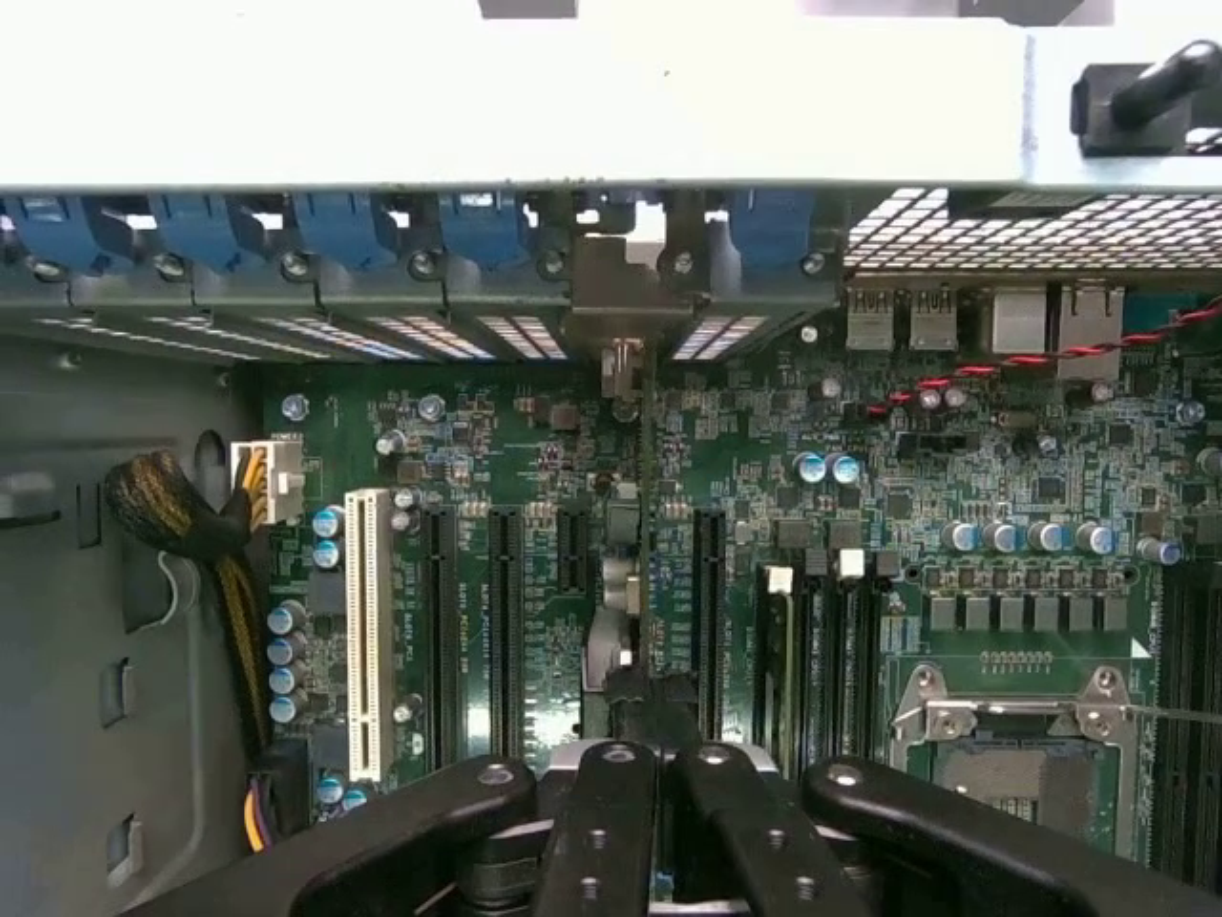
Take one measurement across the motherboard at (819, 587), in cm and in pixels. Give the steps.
Physical size ≈ 27.4 cm
Endpoints: (271, 564), (1164, 602)
Size in pixels = √((1164 - 271)² + (602 - 564)²) = 894 px
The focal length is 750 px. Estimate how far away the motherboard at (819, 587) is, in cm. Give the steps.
Distance from the camera = focal length × physical size / size in pixels = 750 × 27.4 / 894 = 23.0 cm
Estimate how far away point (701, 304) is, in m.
0.122
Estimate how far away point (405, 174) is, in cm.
7.7
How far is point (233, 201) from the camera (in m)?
0.106
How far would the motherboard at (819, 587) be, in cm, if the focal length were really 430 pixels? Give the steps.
Distance from the camera = focal length × physical size / size in pixels = 430 × 27.4 / 894 = 13.2 cm
